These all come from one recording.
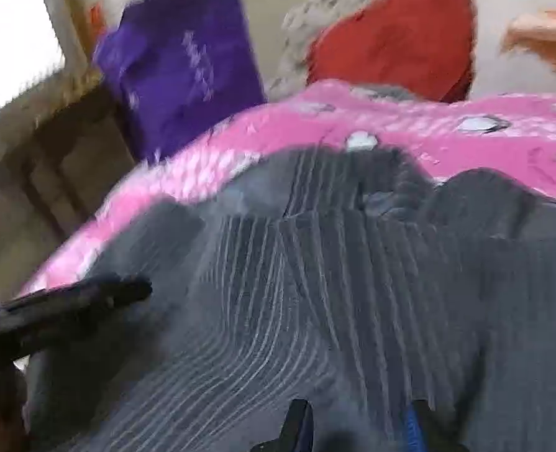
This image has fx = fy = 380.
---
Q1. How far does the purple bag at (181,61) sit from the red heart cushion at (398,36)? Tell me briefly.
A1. Roughly 0.423 m.

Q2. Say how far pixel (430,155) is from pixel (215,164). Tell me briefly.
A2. Estimated: 0.211 m.

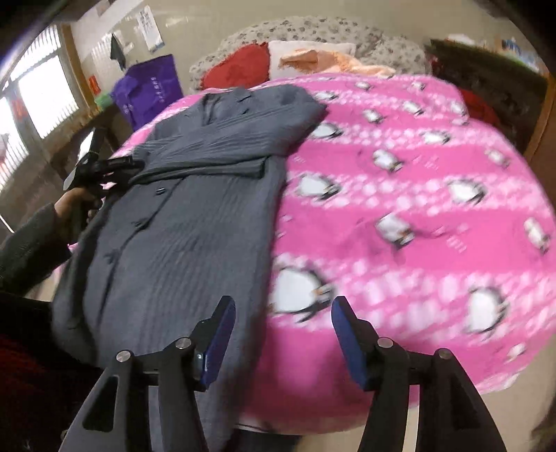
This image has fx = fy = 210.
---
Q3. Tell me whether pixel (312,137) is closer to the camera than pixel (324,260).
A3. No

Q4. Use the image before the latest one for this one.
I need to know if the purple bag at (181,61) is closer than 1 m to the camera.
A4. Yes

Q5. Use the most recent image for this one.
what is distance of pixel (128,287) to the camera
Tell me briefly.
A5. Estimated at 0.179 m.

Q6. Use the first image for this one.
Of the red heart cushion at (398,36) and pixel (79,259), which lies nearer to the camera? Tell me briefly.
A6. The closer one is pixel (79,259).

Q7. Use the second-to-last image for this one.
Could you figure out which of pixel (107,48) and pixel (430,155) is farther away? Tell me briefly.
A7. Pixel (107,48) is more distant.

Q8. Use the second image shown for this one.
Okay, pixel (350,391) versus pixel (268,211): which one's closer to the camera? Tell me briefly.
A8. The nearer one is pixel (350,391).

